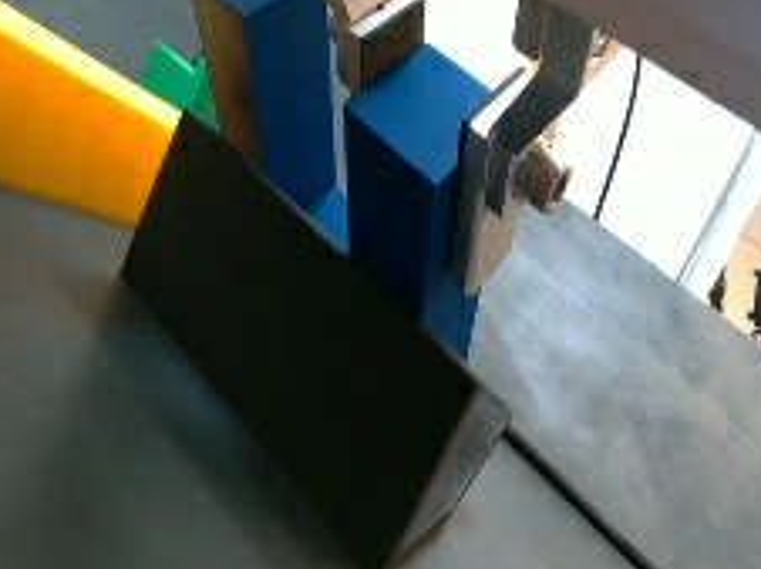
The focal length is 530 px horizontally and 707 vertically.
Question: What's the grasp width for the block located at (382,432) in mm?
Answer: 51 mm

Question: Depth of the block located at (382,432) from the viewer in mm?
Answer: 139 mm

